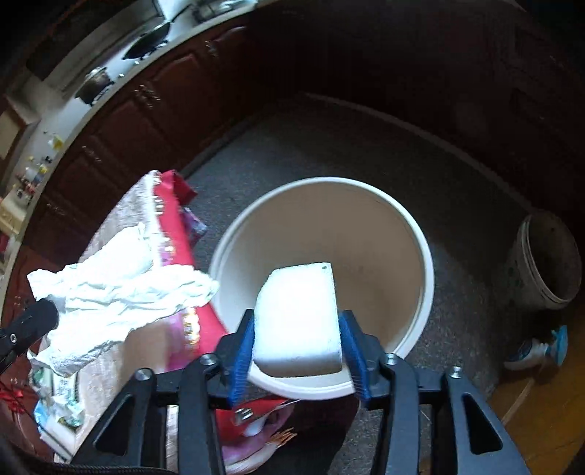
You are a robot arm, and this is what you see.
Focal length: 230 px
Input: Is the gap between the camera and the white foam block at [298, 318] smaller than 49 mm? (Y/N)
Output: N
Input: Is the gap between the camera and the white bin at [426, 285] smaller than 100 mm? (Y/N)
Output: N
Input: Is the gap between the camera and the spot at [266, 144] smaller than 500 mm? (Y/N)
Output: N
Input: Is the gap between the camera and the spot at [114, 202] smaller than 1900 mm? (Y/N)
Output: Y
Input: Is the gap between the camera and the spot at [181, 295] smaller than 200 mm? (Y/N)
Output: Y
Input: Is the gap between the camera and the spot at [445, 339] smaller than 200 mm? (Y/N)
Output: N
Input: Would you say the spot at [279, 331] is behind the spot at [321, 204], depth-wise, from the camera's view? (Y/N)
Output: N
